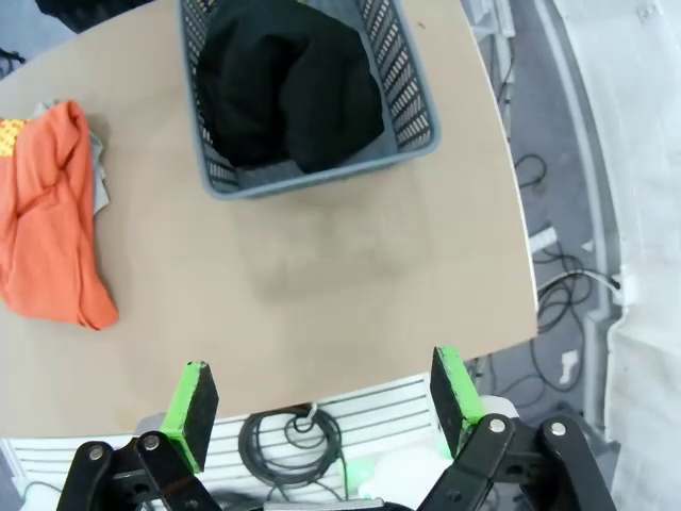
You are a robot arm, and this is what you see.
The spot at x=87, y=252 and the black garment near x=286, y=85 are 12.6 inches apart.
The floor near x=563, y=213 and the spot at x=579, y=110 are 18.4 inches apart.
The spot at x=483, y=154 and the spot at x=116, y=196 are 18.8 inches apart.
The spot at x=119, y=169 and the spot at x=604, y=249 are 67.6 inches apart.
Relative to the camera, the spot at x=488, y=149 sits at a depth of 18.3 inches.
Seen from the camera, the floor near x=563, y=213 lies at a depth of 54.8 inches.
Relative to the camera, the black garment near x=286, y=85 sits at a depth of 11.8 inches.
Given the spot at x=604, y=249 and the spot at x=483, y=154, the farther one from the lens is the spot at x=604, y=249.
